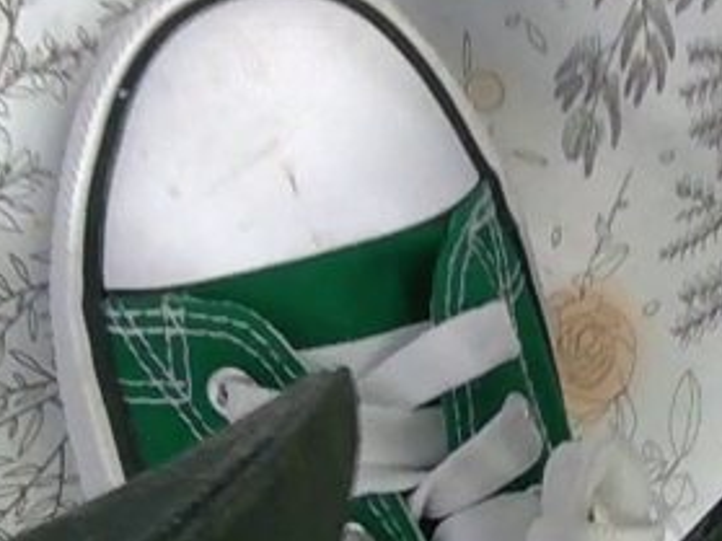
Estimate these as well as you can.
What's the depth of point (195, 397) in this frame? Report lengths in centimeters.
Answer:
20.5 cm
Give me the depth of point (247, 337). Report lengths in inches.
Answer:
7.9 in
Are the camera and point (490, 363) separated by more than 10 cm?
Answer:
Yep
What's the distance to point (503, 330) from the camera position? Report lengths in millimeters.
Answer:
197 mm
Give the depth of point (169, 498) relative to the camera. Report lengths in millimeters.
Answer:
102 mm
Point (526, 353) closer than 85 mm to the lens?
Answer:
Nope
